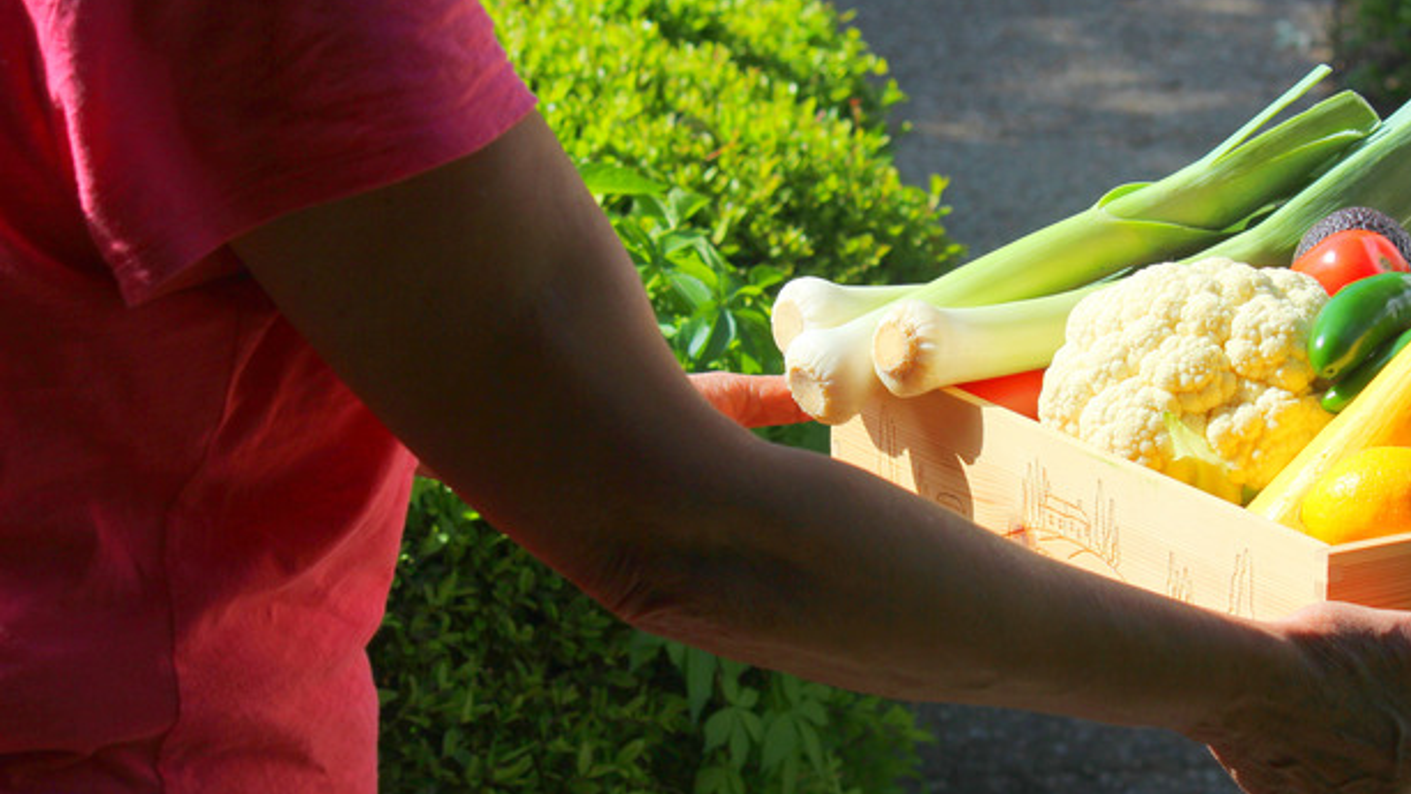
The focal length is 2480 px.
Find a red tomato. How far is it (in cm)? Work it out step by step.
Pixel: (1350, 258)
Endpoints: (1292, 268), (1400, 252)
Size in pixels = √((1400 - 1292)² + (268 - 252)²) = 109 px
Real size ≈ 6.2 cm
Distance from the camera = focal length · real size / size in pixels = 2480 · 6.2 / 109 = 141.1 cm
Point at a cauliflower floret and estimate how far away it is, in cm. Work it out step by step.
Pixel: (1193, 371)
Endpoints: (1043, 380), (1308, 367)
Size in pixels = √((1308 - 1043)² + (380 - 367)²) = 265 px
Real size ≈ 14.3 cm
Distance from the camera = focal length · real size / size in pixels = 2480 · 14.3 / 265 = 133.8 cm
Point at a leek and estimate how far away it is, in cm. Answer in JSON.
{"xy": [1039, 327], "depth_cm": 143.6}
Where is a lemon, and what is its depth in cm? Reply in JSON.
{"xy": [1382, 495], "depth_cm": 120.0}
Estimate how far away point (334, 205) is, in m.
0.99
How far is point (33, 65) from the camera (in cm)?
99.9
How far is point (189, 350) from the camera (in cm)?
105.9
